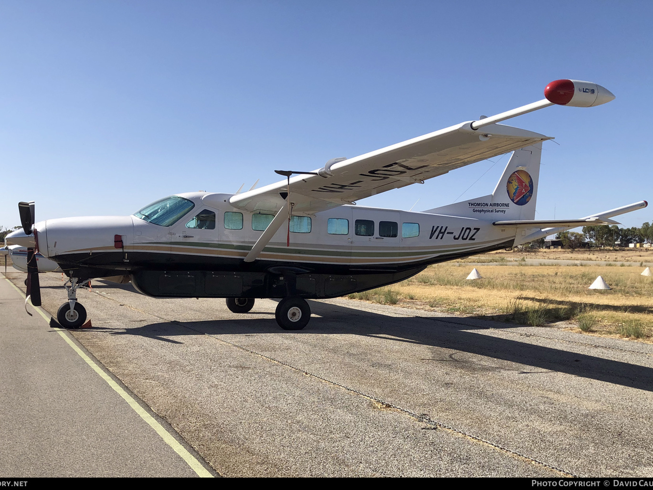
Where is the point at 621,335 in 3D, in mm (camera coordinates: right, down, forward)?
(6486, 1978, 10833)

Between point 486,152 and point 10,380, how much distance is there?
7355 millimetres

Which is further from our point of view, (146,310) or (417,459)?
(146,310)

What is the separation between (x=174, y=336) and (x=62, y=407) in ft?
14.2

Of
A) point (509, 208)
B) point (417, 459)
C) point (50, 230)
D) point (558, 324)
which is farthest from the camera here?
point (509, 208)

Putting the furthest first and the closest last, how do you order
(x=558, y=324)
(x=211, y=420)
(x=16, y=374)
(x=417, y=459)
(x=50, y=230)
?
1. (x=558, y=324)
2. (x=50, y=230)
3. (x=16, y=374)
4. (x=211, y=420)
5. (x=417, y=459)

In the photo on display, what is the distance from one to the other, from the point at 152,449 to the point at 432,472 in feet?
7.47

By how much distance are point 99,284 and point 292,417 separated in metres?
20.7

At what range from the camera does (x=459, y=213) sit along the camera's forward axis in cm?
1435

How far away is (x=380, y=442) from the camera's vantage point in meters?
4.38

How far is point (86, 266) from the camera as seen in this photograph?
412 inches

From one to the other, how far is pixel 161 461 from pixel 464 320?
10743mm

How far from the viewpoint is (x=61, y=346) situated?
26.9 feet

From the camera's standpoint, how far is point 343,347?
890 centimetres

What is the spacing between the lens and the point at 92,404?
5169 mm

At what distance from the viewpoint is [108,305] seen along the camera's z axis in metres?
14.5

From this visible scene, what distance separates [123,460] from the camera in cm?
380

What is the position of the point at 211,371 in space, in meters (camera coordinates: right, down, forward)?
(-1.59, 1.76, 6.76)

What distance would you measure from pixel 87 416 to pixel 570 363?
7137mm

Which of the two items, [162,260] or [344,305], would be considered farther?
[344,305]

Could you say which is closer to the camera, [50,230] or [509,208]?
[50,230]

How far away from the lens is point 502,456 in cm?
411

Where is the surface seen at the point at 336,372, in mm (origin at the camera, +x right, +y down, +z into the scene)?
(145, 1815, 6975)
